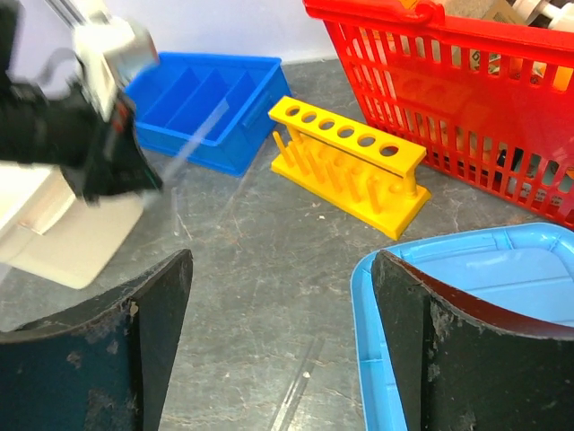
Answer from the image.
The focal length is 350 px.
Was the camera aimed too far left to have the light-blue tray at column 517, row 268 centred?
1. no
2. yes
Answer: 2.
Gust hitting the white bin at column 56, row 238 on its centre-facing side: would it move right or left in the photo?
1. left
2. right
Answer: 1.
